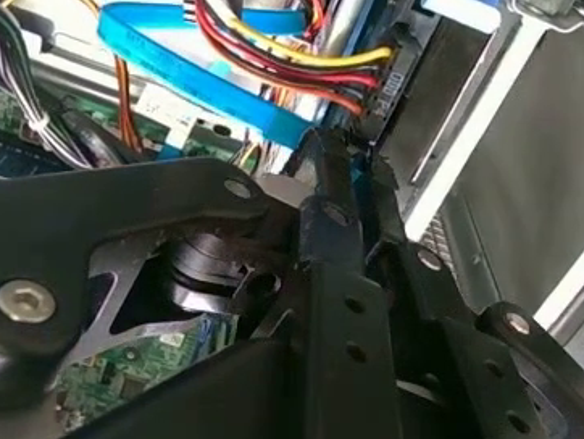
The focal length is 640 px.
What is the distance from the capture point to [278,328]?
0.10m

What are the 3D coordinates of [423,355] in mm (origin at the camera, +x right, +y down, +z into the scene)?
(21, 22, 104)

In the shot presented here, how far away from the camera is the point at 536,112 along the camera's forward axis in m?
0.26

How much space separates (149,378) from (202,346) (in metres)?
0.06

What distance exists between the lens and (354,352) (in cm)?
8.3

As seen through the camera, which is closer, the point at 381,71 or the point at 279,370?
the point at 279,370

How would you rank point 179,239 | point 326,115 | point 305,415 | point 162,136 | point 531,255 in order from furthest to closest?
point 162,136, point 531,255, point 326,115, point 179,239, point 305,415

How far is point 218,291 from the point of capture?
0.11 metres

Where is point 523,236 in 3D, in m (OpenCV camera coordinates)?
(0.087, 0.006, 0.240)

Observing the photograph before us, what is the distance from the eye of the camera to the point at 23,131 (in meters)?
0.31

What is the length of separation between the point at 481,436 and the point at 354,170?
0.277 feet

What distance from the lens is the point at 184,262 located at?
10.7cm

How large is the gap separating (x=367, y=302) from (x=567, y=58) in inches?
7.70

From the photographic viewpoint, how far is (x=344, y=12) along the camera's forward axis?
149 mm

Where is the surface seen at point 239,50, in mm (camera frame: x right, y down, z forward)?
(-13, -41, 156)

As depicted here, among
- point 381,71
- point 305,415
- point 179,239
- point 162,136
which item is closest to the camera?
point 305,415

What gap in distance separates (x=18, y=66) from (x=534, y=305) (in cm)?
20.0

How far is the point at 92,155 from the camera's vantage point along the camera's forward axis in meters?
0.26

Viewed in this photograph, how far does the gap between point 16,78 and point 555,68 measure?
20.6 cm

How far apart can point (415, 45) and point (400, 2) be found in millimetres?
12

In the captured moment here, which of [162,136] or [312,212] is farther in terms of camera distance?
[162,136]

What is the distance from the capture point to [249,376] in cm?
8.0

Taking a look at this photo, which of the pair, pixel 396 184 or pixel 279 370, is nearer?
pixel 279 370
